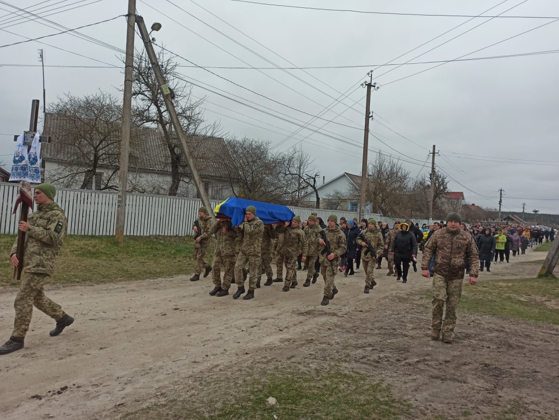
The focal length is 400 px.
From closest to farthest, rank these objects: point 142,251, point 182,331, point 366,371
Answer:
point 366,371 → point 182,331 → point 142,251

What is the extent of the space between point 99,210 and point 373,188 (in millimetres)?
26710

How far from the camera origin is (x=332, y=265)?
9070mm

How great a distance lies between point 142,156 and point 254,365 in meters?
23.5

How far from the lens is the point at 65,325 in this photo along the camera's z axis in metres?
5.86

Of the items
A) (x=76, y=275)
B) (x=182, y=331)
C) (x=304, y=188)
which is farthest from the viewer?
(x=304, y=188)

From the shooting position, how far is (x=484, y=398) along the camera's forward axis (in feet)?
14.1

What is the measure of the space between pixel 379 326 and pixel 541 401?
9.87 feet

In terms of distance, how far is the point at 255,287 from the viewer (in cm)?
933

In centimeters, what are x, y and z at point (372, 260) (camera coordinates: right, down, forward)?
(262, 142, 1130)

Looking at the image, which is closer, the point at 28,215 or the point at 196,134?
the point at 28,215

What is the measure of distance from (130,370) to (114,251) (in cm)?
1011

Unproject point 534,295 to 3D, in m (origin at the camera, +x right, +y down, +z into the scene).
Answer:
(7.15, 2.41, 11.33)

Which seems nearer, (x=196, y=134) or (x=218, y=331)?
(x=218, y=331)

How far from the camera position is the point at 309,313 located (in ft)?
26.1

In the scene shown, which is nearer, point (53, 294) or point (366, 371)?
point (366, 371)

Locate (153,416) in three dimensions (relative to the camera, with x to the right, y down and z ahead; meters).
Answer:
(-1.12, 1.84, 3.60)

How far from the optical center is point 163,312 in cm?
750

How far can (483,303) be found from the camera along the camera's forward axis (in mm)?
9672

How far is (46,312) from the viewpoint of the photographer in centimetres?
558

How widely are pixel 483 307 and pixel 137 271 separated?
923cm

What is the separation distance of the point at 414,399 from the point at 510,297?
8.36 meters

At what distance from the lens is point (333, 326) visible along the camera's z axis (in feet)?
22.9
